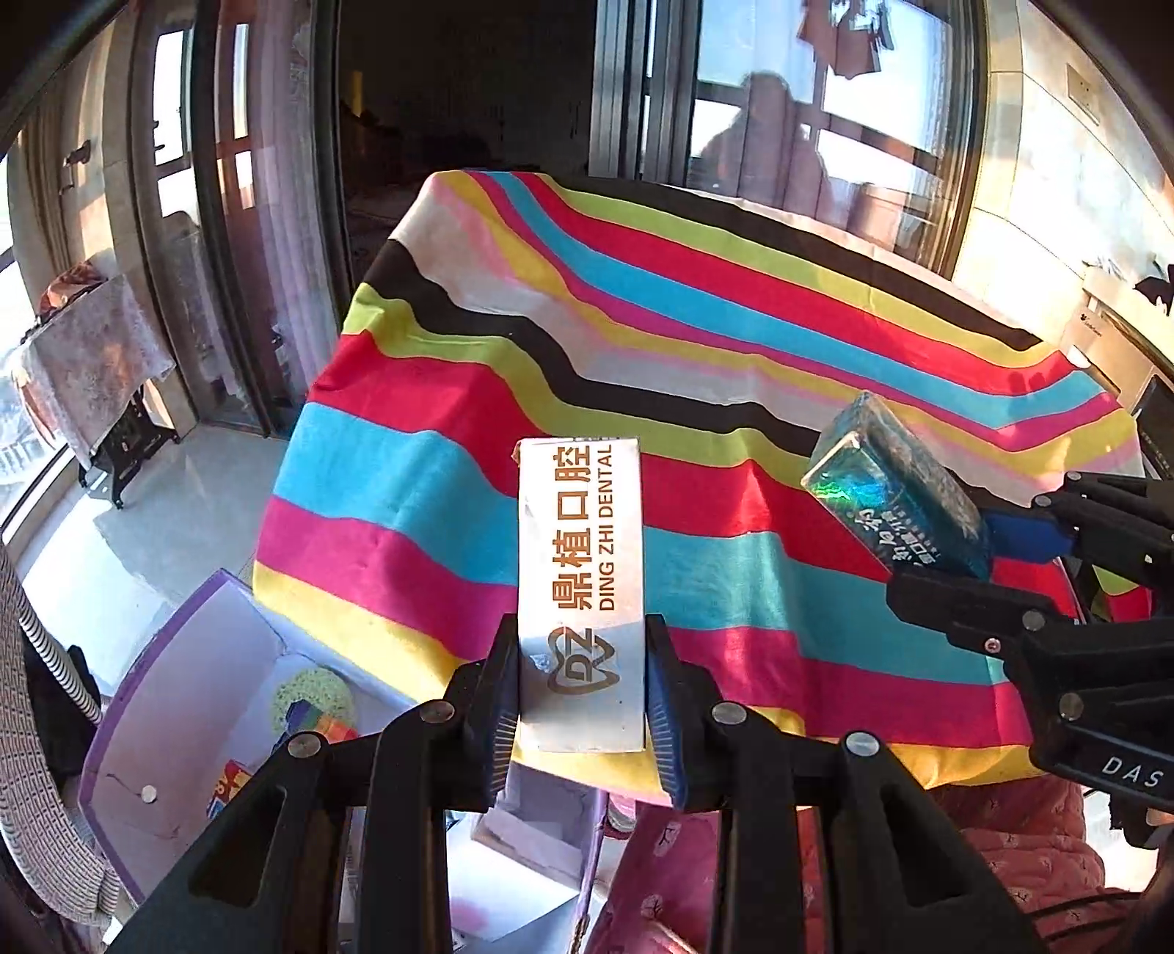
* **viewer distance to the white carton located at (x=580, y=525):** 11.4 centimetres
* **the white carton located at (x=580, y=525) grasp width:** 3.1 centimetres
